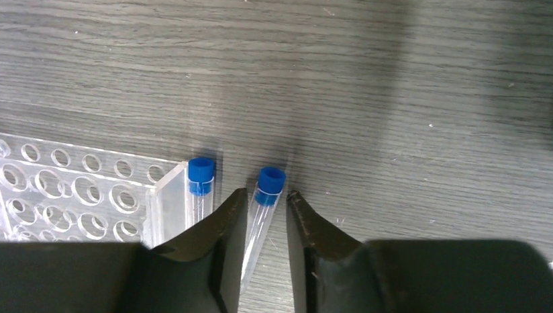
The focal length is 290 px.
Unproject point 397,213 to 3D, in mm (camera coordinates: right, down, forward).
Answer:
(61, 28, 146)

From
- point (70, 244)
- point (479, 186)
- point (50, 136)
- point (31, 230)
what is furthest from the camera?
point (31, 230)

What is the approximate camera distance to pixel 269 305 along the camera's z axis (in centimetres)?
18.1

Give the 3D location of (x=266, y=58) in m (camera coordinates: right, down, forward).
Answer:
(-0.005, -0.044, 0.129)

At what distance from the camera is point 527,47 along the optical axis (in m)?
0.114

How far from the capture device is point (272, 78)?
13.2 centimetres

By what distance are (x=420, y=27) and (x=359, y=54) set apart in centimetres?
2.5

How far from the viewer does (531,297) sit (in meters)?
0.031

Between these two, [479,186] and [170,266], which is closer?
[170,266]

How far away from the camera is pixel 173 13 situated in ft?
0.420

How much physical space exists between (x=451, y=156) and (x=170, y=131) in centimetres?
13.6

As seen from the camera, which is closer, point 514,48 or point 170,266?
point 170,266

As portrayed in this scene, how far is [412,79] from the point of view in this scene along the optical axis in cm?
12.4

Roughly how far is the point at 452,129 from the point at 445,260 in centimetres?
11.4

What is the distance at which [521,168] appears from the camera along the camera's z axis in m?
0.130

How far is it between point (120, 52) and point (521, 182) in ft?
0.642

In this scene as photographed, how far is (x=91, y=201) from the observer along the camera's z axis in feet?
0.561

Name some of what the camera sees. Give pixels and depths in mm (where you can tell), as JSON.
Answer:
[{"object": "worktop", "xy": [407, 91], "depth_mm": 125}, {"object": "clear rack", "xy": [76, 192]}, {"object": "blue-capped vial", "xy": [269, 180], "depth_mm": 140}]
